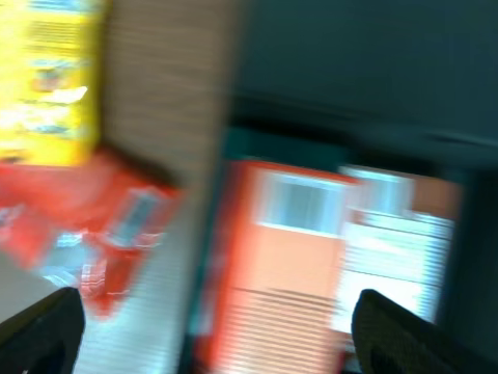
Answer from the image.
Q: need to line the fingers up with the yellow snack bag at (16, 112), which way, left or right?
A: Left.
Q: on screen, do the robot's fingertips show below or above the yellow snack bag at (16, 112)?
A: Below.
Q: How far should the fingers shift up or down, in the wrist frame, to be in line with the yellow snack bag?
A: Up: 1.6 cm.
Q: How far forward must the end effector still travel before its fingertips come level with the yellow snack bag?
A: 16.4 cm.
